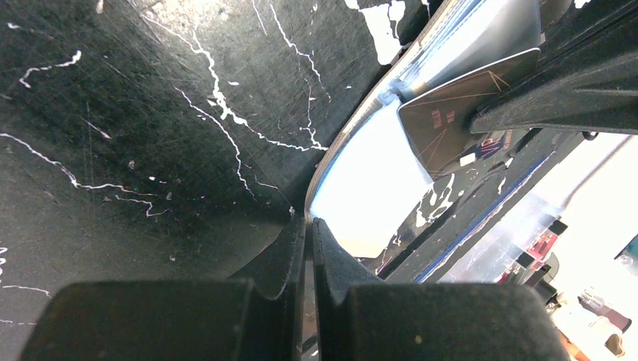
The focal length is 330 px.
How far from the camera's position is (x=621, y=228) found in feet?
6.392

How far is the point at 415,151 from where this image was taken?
0.163 m

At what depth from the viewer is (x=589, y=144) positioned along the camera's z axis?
1.514 feet

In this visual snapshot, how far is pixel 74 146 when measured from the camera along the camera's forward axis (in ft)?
0.261

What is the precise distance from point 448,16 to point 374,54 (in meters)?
0.032

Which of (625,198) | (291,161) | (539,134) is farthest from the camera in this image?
(625,198)

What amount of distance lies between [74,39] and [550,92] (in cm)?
15.5

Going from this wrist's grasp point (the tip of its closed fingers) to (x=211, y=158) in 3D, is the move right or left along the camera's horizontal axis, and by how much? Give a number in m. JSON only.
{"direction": "left", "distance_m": 0.030}

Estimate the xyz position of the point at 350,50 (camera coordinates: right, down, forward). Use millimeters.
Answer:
(13, -46, 113)

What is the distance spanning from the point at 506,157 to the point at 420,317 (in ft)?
1.006

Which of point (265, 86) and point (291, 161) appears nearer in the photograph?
point (265, 86)

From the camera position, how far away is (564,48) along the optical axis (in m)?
0.118

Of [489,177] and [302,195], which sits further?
[489,177]

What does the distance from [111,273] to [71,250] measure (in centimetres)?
1.7

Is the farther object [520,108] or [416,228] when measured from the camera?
[416,228]

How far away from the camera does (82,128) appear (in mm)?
78

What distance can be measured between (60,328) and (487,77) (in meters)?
0.149

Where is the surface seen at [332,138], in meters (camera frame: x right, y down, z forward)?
(0.008, -0.019, 0.134)

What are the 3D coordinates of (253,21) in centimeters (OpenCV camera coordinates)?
(-1.6, -4.4, 8.8)

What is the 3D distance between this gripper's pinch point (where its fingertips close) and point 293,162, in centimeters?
3.4

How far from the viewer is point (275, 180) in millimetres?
128

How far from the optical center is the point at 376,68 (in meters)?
0.126

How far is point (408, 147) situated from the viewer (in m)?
0.159

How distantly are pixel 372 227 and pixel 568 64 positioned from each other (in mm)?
115

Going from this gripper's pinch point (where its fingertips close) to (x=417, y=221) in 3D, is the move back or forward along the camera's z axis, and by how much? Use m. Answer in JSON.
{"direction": "forward", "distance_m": 0.091}

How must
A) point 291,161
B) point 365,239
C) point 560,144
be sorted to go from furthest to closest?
point 560,144 → point 365,239 → point 291,161

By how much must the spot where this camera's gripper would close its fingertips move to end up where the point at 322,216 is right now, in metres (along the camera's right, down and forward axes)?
(0.007, -0.002, 0.004)
